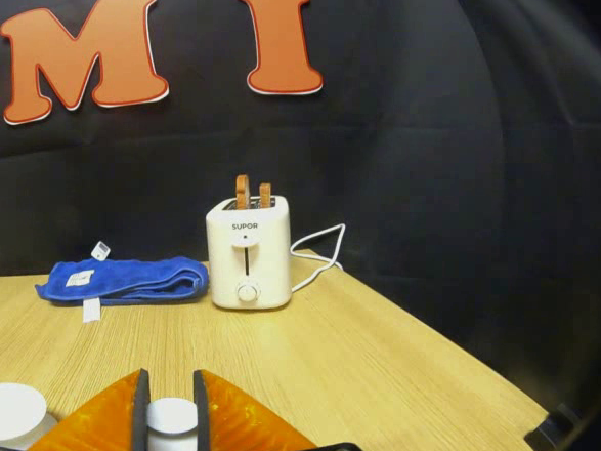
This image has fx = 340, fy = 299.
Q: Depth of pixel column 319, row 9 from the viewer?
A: 22.3 inches
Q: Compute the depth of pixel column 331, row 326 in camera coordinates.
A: 16.5 inches
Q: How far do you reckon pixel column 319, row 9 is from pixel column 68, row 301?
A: 33.3 inches
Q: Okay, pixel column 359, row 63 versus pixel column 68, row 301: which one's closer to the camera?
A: pixel column 68, row 301
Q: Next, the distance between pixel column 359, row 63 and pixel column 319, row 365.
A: 24.7 inches
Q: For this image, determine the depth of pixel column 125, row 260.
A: 24.4 inches
